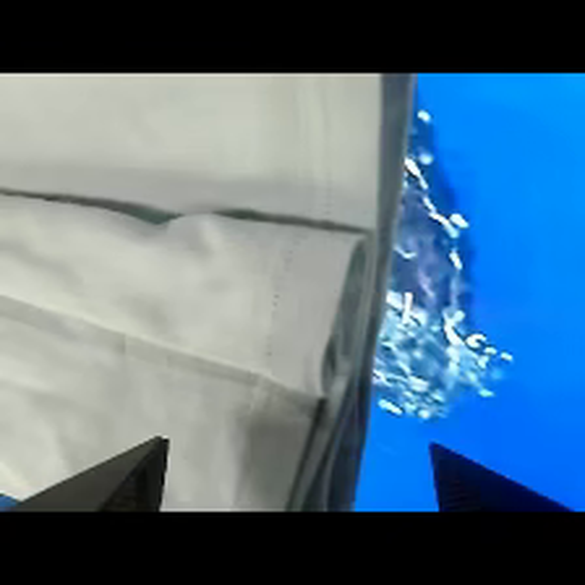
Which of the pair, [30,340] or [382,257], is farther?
[30,340]

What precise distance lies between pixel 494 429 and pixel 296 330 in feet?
0.220

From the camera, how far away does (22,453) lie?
27.0cm

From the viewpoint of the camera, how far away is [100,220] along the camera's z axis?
8.95 inches

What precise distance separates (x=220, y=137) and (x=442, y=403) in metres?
0.112

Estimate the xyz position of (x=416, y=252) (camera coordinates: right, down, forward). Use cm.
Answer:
(4.8, -2.2, 17.8)

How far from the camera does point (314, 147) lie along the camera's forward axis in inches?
7.31

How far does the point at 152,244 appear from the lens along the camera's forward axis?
8.55 inches

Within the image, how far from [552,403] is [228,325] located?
103 millimetres

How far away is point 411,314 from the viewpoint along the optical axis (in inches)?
7.16

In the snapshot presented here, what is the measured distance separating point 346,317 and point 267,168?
55 millimetres

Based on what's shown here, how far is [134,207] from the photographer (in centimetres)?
22.1

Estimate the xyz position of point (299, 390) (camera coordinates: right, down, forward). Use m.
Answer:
(0.015, 0.021, 0.201)

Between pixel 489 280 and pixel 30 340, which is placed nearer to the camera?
pixel 489 280

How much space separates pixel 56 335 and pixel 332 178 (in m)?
0.134

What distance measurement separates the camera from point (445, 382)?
18.0 cm

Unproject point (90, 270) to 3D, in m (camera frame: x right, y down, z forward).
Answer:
(-0.064, -0.022, 0.233)

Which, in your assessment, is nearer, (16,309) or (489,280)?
(489,280)

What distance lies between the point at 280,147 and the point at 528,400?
0.106 m

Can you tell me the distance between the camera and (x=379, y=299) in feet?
0.607

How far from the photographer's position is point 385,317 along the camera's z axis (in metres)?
0.185
